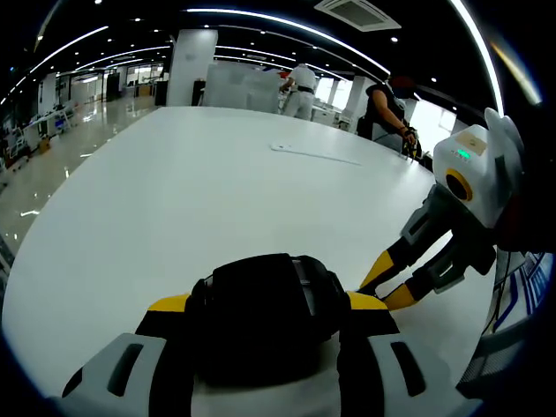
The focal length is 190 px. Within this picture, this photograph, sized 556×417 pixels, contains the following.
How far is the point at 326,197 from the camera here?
0.33 m

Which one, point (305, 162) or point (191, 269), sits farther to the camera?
point (305, 162)

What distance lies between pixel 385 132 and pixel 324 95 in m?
5.54

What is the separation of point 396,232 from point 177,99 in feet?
15.95

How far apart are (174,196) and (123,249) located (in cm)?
11.0

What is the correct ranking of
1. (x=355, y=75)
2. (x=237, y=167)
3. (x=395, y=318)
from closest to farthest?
1. (x=395, y=318)
2. (x=237, y=167)
3. (x=355, y=75)

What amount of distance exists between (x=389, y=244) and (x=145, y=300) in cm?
32.9

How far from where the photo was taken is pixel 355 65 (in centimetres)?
404.3

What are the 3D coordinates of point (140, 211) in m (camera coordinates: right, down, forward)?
(-0.177, 0.003, 0.194)

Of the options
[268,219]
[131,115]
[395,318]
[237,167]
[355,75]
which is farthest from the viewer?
[355,75]

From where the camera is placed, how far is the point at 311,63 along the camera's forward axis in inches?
198.24

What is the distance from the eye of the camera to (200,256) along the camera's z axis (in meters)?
0.17

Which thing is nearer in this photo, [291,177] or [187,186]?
[187,186]

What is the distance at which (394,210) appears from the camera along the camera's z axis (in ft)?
1.21

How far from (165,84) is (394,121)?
4941 mm

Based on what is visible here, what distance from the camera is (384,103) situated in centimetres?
107.6

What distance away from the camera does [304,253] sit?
209 mm

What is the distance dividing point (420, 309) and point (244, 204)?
0.29 meters

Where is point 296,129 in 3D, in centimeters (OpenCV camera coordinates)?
(8.0, -34.9, 76.7)

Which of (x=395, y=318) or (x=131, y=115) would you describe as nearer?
(x=395, y=318)

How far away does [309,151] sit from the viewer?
0.53 metres

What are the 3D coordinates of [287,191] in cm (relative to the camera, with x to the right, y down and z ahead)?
(1.5, -2.8, 30.9)

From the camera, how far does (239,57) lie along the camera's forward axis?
15.903 ft
